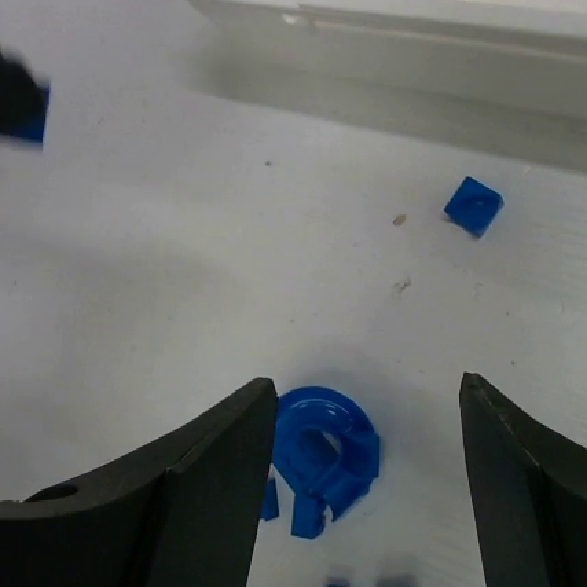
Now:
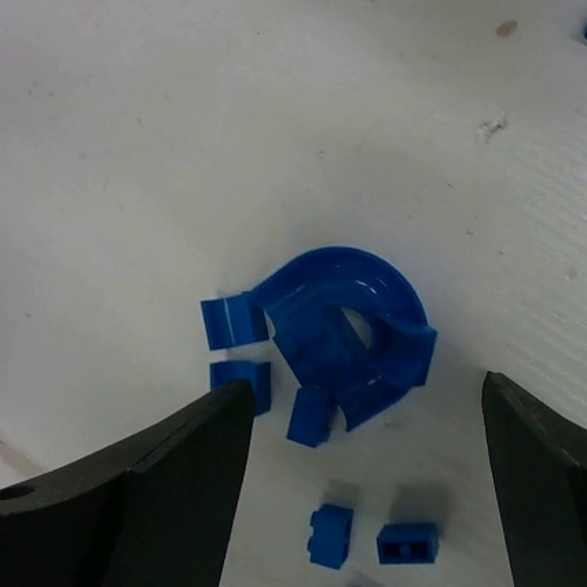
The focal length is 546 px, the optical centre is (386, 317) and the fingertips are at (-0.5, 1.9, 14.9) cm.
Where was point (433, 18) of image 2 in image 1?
[352, 221]
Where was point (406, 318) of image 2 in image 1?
[358, 430]
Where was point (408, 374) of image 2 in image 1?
[366, 470]
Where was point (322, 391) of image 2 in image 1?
[311, 494]
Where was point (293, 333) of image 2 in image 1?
[283, 453]
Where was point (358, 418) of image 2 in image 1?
[339, 510]
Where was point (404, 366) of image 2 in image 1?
[362, 465]
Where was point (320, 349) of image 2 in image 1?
[306, 463]
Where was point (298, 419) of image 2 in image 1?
[298, 518]
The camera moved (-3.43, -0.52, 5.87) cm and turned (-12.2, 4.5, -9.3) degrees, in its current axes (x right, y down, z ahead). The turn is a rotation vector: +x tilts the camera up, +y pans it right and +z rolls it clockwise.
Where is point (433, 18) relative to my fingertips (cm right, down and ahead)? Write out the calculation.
Match in image 1: (352, 221)
Lens distortion: small
Without the rotation = (352, 221) rotated by (12.2, -4.5, 9.3) degrees = (332, 85)
Shift in x = 332 − 433 = -101 px
Pixels from centre = 332 − 386 = -54 px
Depth = (focal length × move right − pixels from centre × move ahead) ÷ shift = (546 × (-3.43) − (-54) × 5.87) ÷ (-101) = (-1872.78 − (-316.98)) ÷ (-101) = -1555.8 ÷ (-101) = 15.4 cm
Right of the camera = (x − centre x) × depth ÷ focal length = (433 − 386) × 15.4 ÷ 546 = 1.3 cm
Down from the camera = (y − centre y) × depth ÷ focal length = (18 − 317) × 15.4 ÷ 546 = -8.4 cm
Offset = (right, down, depth) − fingertips = (1.3, -8.4, 15.4) − (-0.5, 1.9, 14.9) = (1.8, -10.3, 0.5) cm
Is that point where the fingertips would close? no
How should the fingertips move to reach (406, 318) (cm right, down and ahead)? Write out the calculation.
Match in image 1: (358, 430)
Lens distortion: small
Without the rotation = (358, 430) rotated by (12.2, -4.5, 9.3) degrees = (307, 304)
Shift in x = 307 − 406 = -99 px
Pixels from centre = 307 − 386 = -79 px
Depth = (focal length × move right − pixels from centre × move ahead) ÷ shift = (546 × (-3.43) − (-79) × 5.87) ÷ (-99) = (-1872.78 − (-463.73)) ÷ (-99) = -1409.05 ÷ (-99) = 14.2 cm
Right of the camera = (x − centre x) × depth ÷ focal length = (406 − 386) × 14.2 ÷ 546 = 0.5 cm
Down from the camera = (y − centre y) × depth ÷ focal length = (318 − 317) × 14.2 ÷ 546 = 0.0 cm
Offset = (right, down, depth) − fingertips = (0.5, 0.0, 14.2) − (-0.5, 1.9, 14.9) = (1.0, -1.9, -0.7) cm
Is that point where the fingertips would close? maybe
